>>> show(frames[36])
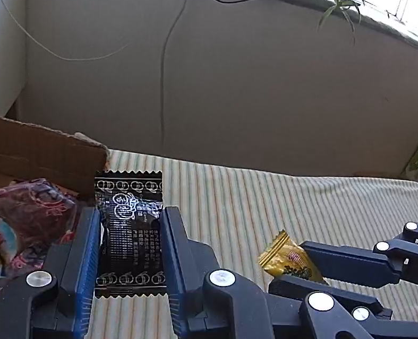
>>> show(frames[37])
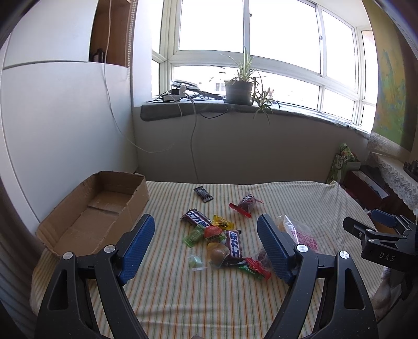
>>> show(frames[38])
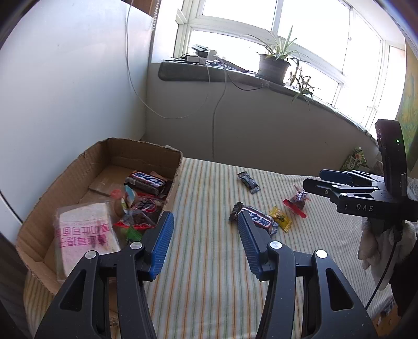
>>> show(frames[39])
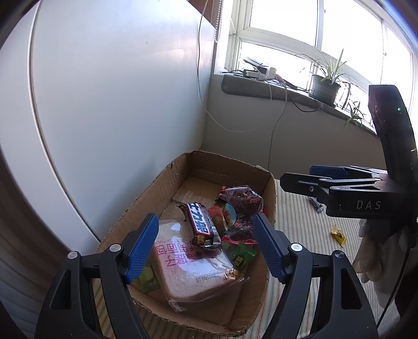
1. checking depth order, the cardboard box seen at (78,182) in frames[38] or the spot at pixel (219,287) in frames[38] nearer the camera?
the spot at pixel (219,287) in frames[38]
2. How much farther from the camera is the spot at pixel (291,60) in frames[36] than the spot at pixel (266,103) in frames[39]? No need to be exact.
0.12 metres
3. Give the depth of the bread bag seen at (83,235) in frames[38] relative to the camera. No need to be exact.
0.13 metres
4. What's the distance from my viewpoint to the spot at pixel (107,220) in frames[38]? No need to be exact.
0.17 metres
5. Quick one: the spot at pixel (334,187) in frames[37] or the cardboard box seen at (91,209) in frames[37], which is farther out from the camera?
the spot at pixel (334,187) in frames[37]
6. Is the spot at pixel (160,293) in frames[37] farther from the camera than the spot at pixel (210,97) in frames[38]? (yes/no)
no
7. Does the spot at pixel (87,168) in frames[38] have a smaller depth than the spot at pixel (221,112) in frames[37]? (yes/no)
yes
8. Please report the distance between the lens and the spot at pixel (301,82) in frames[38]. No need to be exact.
0.43 metres
